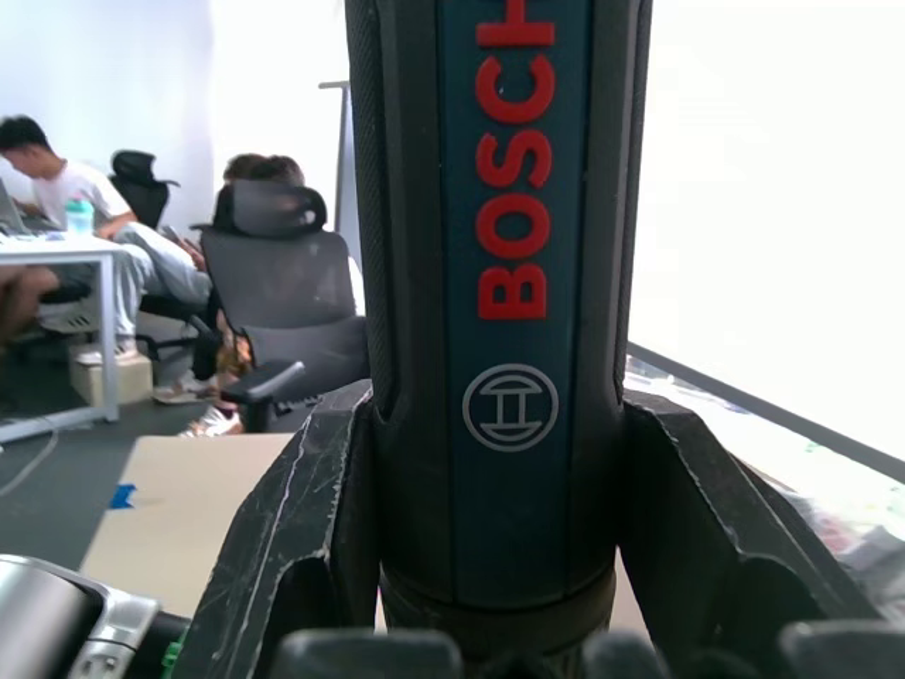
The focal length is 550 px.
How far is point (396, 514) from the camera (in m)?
0.077
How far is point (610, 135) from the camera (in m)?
0.062
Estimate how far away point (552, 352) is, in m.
0.066
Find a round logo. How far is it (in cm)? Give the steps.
Location: (511, 403)
Endpoints: (463, 408), (557, 408)
Apparent size = 557 − 463 = 94 px
True size ≈ 1.2 cm
Distance = focal length × true size ÷ apparent size = 550 × 1.2 ÷ 94 = 7.0 cm
